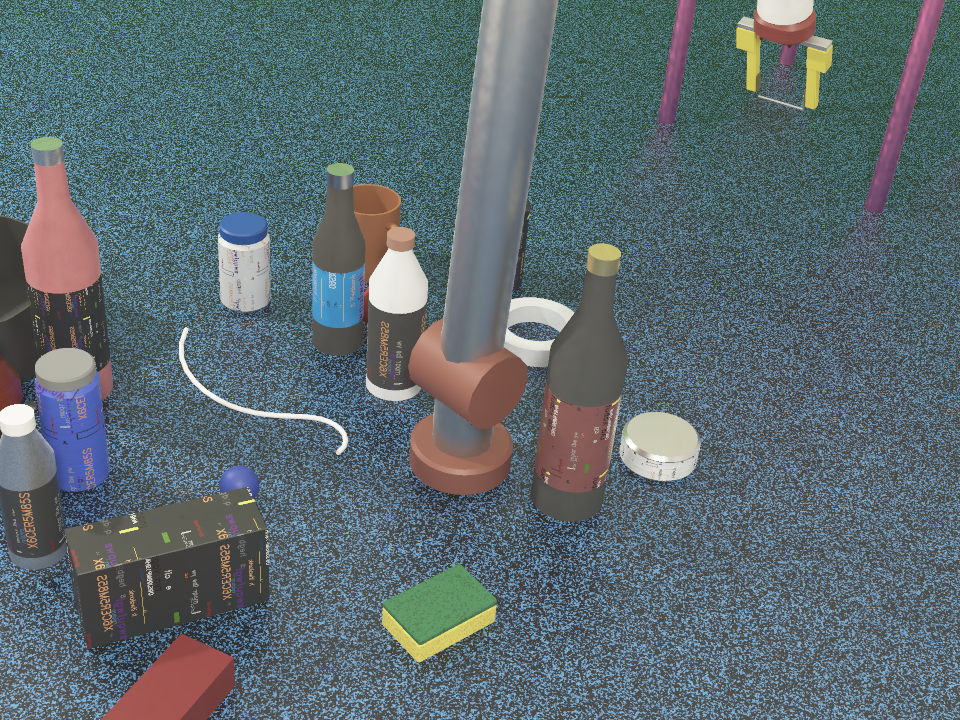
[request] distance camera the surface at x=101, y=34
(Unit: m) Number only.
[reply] 2.25
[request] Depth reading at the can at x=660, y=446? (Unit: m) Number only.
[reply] 1.40
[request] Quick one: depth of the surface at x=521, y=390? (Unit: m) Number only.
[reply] 1.34
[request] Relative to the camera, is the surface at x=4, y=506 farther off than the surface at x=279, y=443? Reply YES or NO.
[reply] NO.
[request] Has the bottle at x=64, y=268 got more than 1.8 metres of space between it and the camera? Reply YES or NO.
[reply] NO.
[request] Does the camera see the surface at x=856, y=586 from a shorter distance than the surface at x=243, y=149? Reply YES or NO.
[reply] YES.
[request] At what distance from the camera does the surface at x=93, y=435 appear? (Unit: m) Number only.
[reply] 1.29
